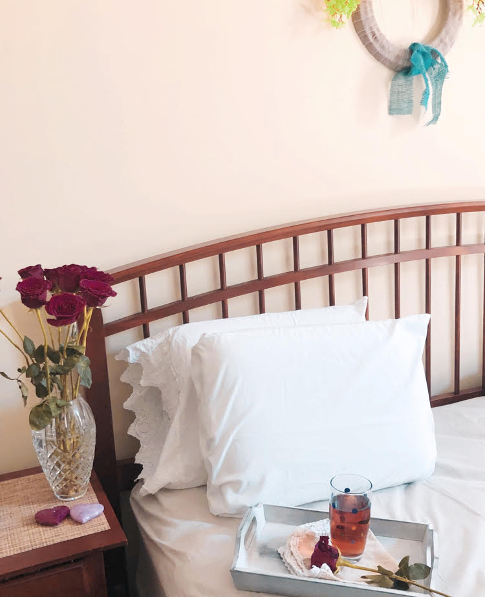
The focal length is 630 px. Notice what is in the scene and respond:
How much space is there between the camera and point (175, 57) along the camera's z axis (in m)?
1.56

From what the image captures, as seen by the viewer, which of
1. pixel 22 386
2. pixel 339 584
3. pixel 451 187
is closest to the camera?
pixel 339 584

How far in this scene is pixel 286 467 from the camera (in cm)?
133

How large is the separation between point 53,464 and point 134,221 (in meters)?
0.62

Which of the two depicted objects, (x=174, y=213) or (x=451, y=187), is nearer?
(x=174, y=213)

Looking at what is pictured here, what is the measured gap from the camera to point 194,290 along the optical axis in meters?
1.69

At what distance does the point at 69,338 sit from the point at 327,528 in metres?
0.73

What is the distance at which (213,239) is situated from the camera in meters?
1.69

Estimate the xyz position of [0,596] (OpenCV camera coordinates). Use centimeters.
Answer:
(-45, 56, 118)

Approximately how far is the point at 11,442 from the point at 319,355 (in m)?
0.79

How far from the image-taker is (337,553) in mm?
1089

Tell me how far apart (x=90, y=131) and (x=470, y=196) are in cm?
120

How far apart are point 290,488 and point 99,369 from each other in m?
0.54

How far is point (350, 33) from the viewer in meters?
1.74

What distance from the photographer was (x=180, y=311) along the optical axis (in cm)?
163

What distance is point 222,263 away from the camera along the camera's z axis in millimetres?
1650

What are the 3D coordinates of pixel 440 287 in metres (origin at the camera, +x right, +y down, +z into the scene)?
(0.63, -0.03, 2.02)

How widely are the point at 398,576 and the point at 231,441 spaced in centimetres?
43

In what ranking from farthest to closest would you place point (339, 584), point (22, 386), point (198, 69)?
1. point (198, 69)
2. point (22, 386)
3. point (339, 584)

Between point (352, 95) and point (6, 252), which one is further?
point (352, 95)

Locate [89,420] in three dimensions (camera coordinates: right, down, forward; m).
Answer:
(-0.33, 0.26, 1.35)

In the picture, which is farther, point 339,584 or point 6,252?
point 6,252

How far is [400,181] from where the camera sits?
1.90m
